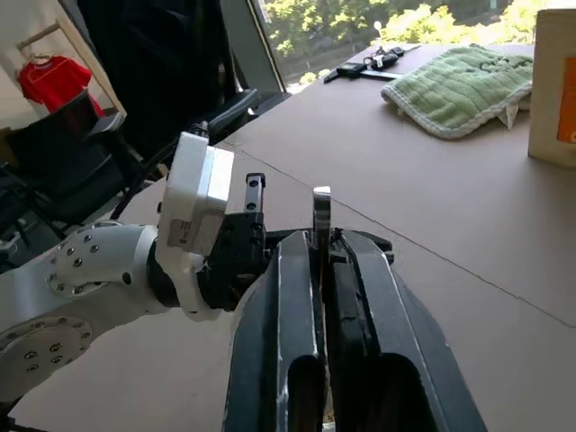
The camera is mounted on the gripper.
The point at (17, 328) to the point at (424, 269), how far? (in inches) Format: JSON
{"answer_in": 10.7}

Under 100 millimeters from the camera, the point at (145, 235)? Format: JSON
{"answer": false}

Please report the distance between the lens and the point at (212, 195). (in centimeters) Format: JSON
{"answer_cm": 15.5}

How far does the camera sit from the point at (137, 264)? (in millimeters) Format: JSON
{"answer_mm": 201}

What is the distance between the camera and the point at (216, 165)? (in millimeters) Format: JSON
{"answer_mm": 166}

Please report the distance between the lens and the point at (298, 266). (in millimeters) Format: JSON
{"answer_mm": 73}

